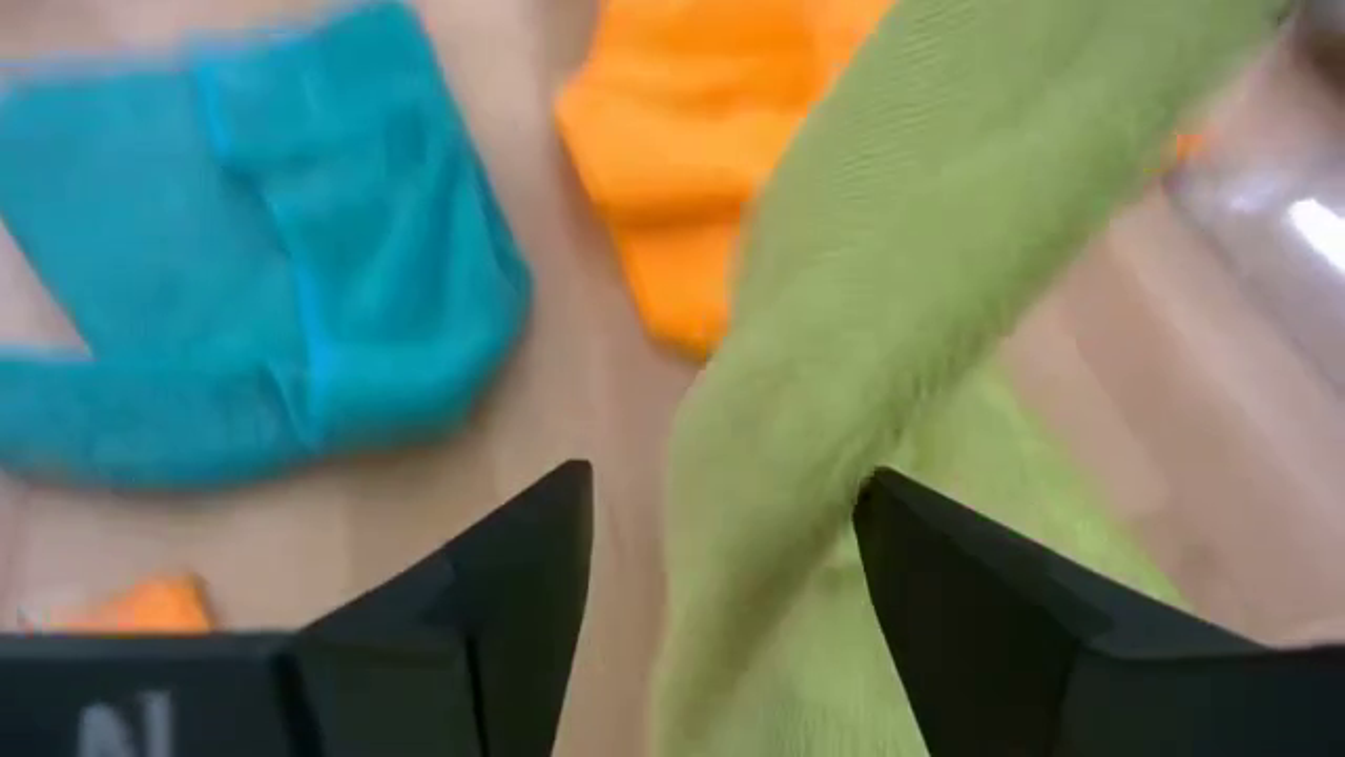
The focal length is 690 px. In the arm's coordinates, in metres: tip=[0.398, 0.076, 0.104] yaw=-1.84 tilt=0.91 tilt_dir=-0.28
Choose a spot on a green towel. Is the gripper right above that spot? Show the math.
Green towel: pixel (978, 144)
Where the gripper would land: (694, 641)
Gap right in the picture ≈ 0.041 m
Gap up in the picture ≈ 0.055 m
Picture right, in the arm's axes = (cos(yaw), sin(yaw)) = (cos(-1.84), sin(-1.84)) = (-0.266, -0.964)
Picture up, in the arm's axes = (-sin(yaw), cos(yaw)) = (0.964, -0.266)
Move = gap right × picture right + gap up × picture up = 0.041 × (-0.266, -0.964) + 0.055 × (0.964, -0.266) = (0.042, -0.054) m
New position = tip + move = (0.398, 0.076) + (0.042, -0.054) = (0.440, 0.022) m
Distance to move = √(0.042² + (-0.054)²) = 0.068 m
Lined up (within 0.02 m)? 0.068 ≥ 0.02, so no
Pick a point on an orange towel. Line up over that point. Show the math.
Orange towel: pixel (702, 80)
Where the gripper would land: (694, 641)
Gap right in the picture ≈ 0.006 m
Gap up in the picture ≈ 0.243 m
Picture right, in the arm's axes = (cos(yaw), sin(yaw)) = (cos(-1.84), sin(-1.84)) = (-0.266, -0.964)
Picture up, in the arm's axes = (-sin(yaw), cos(yaw)) = (0.964, -0.266)
Move = gap right × picture right + gap up × picture up = 0.006 × (-0.266, -0.964) + 0.243 × (0.964, -0.266) = (0.233, -0.070) m
New position = tip + move = (0.398, 0.076) + (0.233, -0.070) = (0.631, 0.006) m
Distance to move = √(0.233² + (-0.070)²) = 0.243 m
Lined up already (within 0.02 m)? 0.243 ≥ 0.02, so no
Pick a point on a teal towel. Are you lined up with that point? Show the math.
Teal towel: pixel (249, 211)
Where the gripper would land: (694, 641)
Gap right in the picture ≈ -0.179 m
Gap up in the picture ≈ 0.158 m
Picture right, in the arm's axes = (cos(yaw), sin(yaw)) = (cos(-1.84), sin(-1.84)) = (-0.266, -0.964)
Picture up, in the arm's axes = (-sin(yaw), cos(yaw)) = (0.964, -0.266)
Move = gap right × picture right + gap up × picture up = -0.179 × (-0.266, -0.964) + 0.158 × (0.964, -0.266) = (0.200, 0.131) m
New position = tip + move = (0.398, 0.076) + (0.200, 0.131) = (0.598, 0.207) m
Distance to move = √(0.200² + 0.131²) = 0.239 m
Lined up (within 0.02 m)? 0.239 ≥ 0.02, so no
